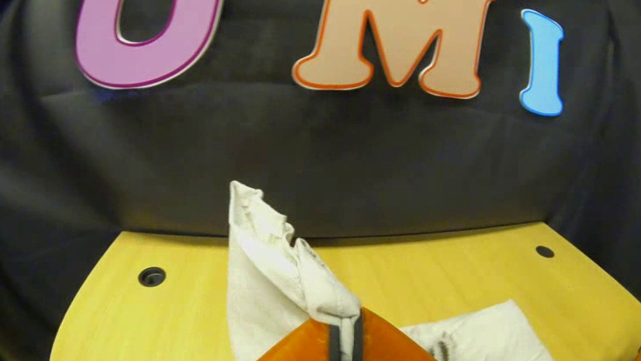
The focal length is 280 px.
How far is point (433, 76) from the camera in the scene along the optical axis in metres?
0.357

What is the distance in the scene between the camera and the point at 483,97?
38.4 cm

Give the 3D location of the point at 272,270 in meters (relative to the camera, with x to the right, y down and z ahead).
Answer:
(-0.025, 0.050, 0.131)

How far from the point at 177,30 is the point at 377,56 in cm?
27.0

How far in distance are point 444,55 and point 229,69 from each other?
0.299 meters

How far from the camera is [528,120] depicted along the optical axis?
418mm

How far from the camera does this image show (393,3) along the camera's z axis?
0.289 meters

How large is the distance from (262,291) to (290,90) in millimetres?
297

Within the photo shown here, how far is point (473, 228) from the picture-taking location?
579 millimetres

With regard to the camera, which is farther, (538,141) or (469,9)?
(538,141)

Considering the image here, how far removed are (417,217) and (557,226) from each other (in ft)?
1.834

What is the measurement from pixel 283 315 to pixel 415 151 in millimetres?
374

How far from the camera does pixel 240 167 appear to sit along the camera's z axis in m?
0.414

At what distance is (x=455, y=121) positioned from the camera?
1.336ft

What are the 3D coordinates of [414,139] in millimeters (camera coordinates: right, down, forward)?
(148, -75, 420)

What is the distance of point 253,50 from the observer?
0.313 metres

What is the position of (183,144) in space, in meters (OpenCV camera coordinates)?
(-0.207, -0.061, 0.380)

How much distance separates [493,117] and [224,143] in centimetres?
44.6

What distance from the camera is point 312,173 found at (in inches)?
17.16

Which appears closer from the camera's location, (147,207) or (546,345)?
(546,345)

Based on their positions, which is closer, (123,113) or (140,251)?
(123,113)
